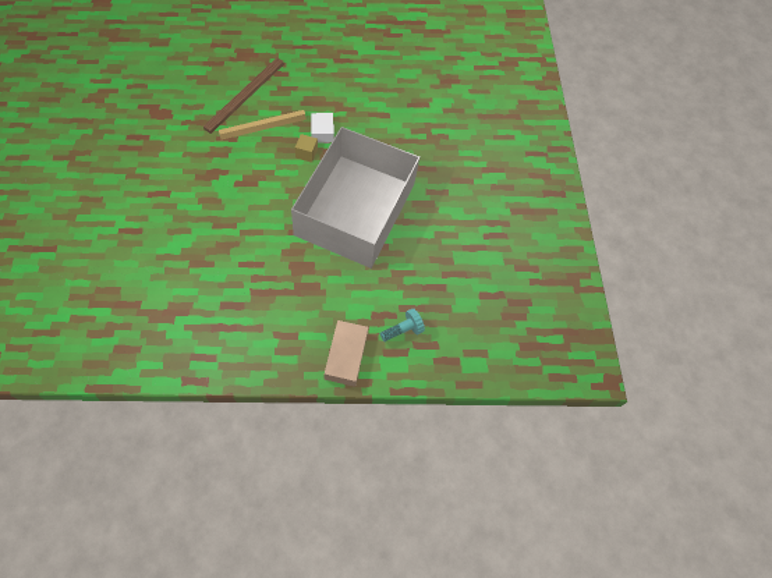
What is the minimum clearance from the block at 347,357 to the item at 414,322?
About 1.8 cm
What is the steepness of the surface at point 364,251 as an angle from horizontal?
About 90 deg
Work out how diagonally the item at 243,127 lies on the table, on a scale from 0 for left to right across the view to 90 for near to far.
About 20 deg
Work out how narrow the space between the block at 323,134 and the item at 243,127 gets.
About 1.2 cm
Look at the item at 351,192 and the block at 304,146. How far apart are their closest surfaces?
About 3.8 cm
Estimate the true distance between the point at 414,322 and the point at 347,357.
About 11.1 cm
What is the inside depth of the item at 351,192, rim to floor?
About 7.7 cm
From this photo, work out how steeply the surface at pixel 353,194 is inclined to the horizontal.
About 0 deg
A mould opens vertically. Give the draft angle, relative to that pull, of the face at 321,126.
About 89 deg
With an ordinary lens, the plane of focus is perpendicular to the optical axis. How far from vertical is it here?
About 64 deg
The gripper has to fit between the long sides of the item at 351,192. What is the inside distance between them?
About 13.5 cm
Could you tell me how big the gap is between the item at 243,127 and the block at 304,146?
About 5.2 cm
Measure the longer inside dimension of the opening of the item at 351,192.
About 17.4 cm
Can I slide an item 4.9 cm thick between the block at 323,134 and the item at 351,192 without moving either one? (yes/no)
No
